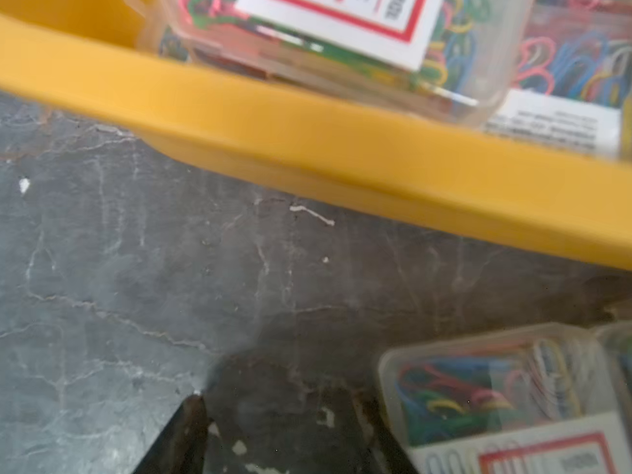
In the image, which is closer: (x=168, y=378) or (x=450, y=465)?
(x=450, y=465)

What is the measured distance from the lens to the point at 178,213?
0.347 ft

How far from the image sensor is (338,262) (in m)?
0.108

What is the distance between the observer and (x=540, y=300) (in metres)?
0.111

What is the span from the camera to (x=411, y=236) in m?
0.111

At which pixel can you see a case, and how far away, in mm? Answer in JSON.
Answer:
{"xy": [489, 389], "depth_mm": 85}

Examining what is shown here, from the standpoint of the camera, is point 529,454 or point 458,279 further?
point 458,279

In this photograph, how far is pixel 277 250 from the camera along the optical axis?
0.107 m

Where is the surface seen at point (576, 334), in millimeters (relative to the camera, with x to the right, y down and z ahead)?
(64, 23, 91)

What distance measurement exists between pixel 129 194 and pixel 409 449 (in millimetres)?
106

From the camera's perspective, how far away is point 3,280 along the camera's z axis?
9.7cm

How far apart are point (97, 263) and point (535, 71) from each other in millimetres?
136

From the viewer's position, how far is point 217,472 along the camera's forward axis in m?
0.096

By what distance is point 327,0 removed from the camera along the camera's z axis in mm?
59

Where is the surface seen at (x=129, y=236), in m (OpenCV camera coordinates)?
(-0.063, 0.000, 0.103)

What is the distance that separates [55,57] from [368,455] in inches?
3.51

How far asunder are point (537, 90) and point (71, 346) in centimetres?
14.9
